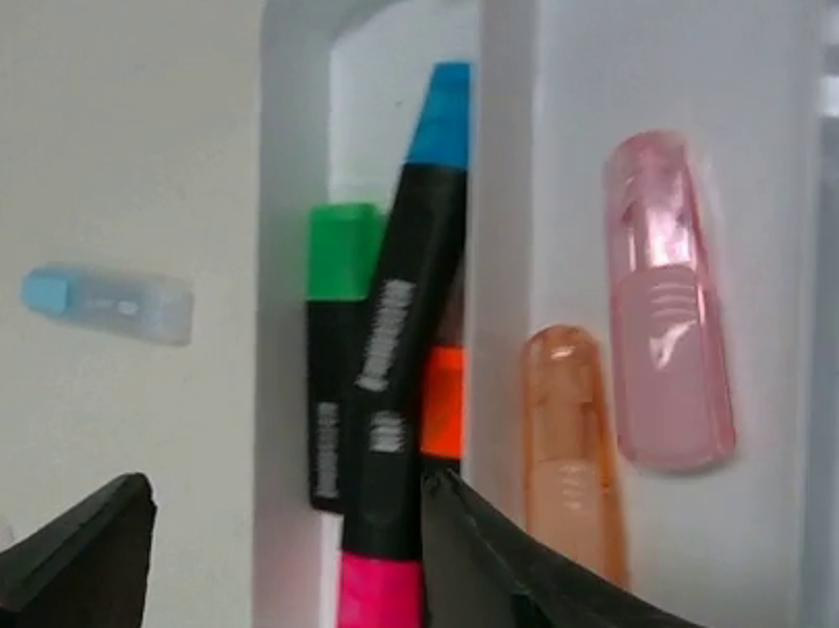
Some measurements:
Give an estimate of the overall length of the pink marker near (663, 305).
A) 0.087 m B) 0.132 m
A
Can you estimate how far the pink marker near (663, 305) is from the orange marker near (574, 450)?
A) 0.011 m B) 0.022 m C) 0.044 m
C
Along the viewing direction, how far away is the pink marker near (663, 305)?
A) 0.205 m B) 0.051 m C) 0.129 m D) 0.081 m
A
